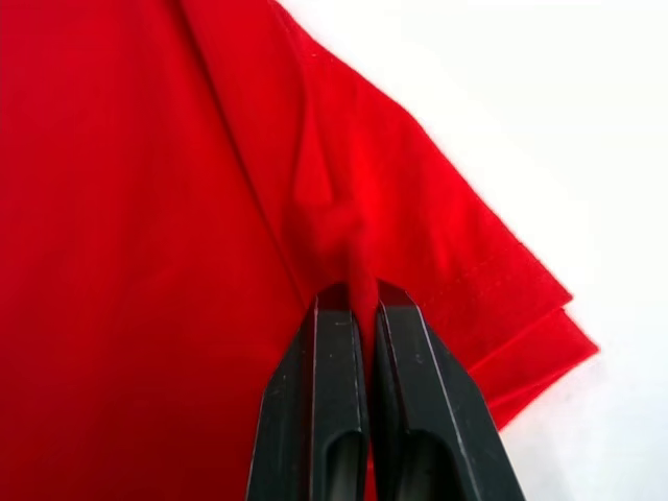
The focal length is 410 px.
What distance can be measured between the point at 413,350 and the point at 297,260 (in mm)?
55

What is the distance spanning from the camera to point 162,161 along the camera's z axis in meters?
0.14

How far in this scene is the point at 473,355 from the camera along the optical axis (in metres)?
0.10

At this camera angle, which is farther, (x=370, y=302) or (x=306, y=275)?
(x=306, y=275)

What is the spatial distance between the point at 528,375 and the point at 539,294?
2.1cm

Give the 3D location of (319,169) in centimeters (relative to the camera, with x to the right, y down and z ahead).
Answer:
(-0.4, -2.3, 12.2)

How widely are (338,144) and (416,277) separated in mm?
49

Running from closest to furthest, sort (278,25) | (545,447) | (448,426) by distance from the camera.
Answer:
1. (448,426)
2. (545,447)
3. (278,25)

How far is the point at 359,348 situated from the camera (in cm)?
6.7

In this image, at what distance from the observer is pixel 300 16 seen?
0.555 feet

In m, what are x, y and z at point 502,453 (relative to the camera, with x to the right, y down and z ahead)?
(0.023, 0.028, 0.055)

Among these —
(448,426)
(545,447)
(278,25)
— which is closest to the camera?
(448,426)

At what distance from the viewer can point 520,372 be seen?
98 mm

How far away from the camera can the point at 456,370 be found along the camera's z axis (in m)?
0.06

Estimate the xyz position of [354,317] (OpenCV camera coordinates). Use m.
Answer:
(0.004, 0.012, 0.072)

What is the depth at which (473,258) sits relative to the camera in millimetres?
110

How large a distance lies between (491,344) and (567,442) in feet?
0.11

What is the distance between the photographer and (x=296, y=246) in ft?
0.38

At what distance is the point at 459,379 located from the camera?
63 millimetres

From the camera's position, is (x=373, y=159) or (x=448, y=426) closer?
(x=448, y=426)

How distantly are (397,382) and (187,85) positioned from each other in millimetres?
131

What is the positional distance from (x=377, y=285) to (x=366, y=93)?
0.09m

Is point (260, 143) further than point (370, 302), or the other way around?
point (260, 143)
